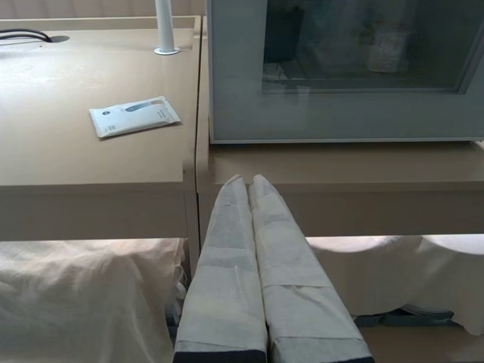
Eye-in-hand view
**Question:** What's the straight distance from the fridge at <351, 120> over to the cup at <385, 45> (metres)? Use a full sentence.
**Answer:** A string stretched from the fridge at <351, 120> to the cup at <385, 45> would measure 0.092 metres.

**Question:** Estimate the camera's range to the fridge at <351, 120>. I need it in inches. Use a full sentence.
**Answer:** Seen from the camera, the fridge at <351, 120> lies at a depth of 18.6 inches.

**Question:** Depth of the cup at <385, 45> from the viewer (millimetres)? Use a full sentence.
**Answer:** Along the camera's viewing axis, the cup at <385, 45> is 416 millimetres out.

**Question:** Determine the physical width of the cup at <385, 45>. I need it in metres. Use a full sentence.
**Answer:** Measured across, the cup at <385, 45> comes to 0.041 metres.

